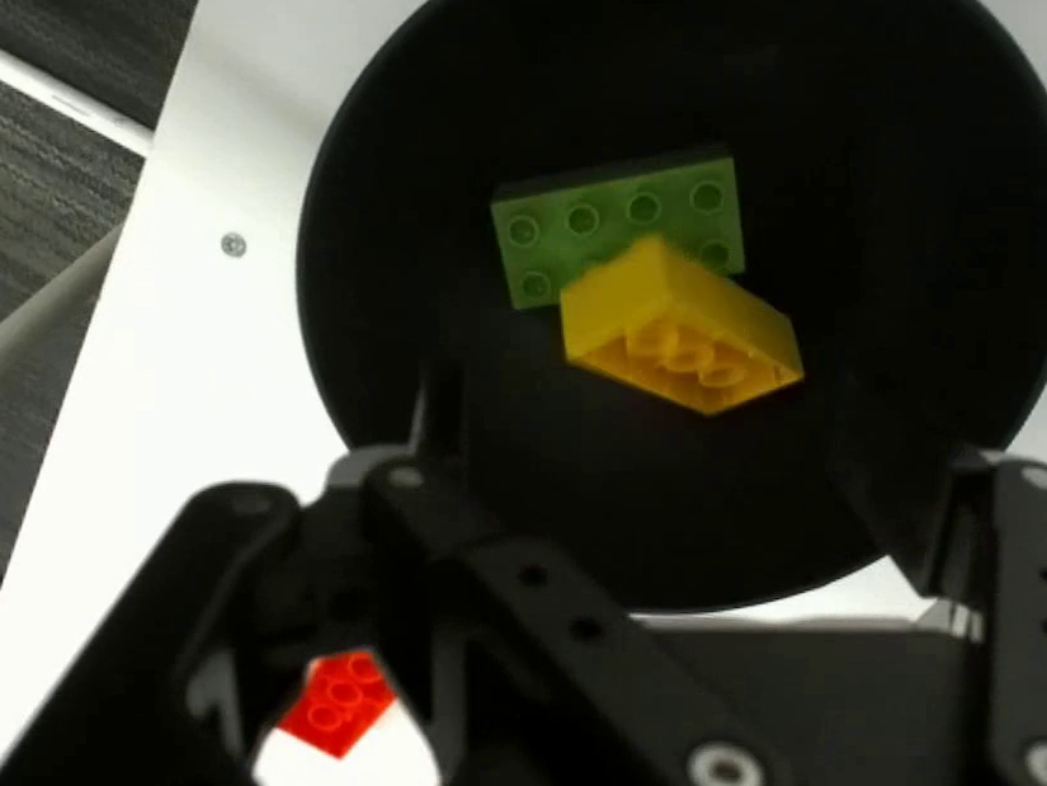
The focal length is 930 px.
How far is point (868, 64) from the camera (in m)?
0.215
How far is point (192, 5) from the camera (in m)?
1.068
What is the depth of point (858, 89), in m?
0.225
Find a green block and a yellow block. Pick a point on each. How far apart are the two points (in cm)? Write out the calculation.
Green block: pixel (600, 230), depth ≈ 24.8 cm
Yellow block: pixel (683, 326), depth ≈ 23.2 cm
Offset across the image ≈ 3.2 cm
Depth offset = 24.8 - 23.2 = 1.6 cm
Total distance = √(offset across the image² + depth offset²) = √(3.2² + 1.6²) = 3.6 cm
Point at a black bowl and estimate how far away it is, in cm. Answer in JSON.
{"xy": [848, 106], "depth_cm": 23.1}
